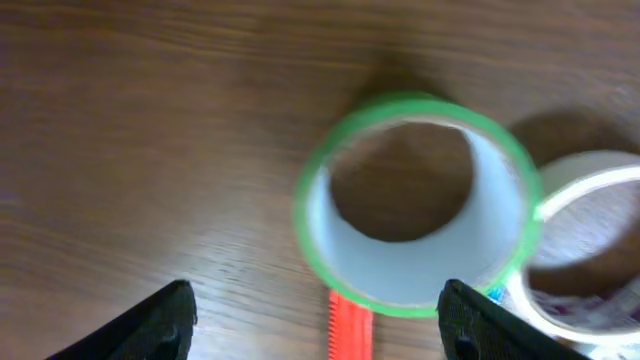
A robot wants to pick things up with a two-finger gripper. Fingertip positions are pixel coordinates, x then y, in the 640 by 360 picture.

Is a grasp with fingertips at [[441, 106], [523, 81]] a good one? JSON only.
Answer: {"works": false, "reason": "finger_hits_object"}

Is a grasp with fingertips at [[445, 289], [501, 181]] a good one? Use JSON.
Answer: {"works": false, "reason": "finger_hits_object"}

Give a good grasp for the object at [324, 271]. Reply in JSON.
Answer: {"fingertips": [[458, 186], [536, 167]]}

